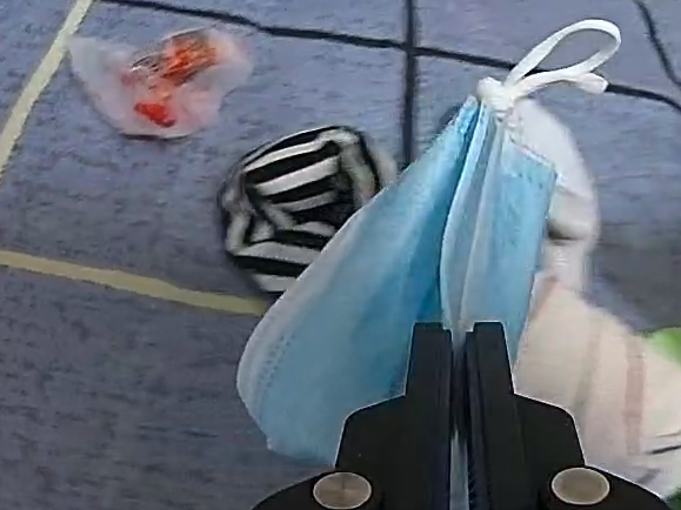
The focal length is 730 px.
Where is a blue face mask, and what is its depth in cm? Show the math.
Pixel: (449, 245)
Edges: (391, 187), (526, 316)
Apparent size = √((526 − 391)² + (316 − 187)²) = 187 px
Actual size ≈ 3.8 cm
Depth = focal length × actual size / apparent size = 730 × 3.8 / 187 = 14.8 cm
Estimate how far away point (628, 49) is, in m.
0.427
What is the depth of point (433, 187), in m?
0.145
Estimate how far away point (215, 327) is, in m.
0.219
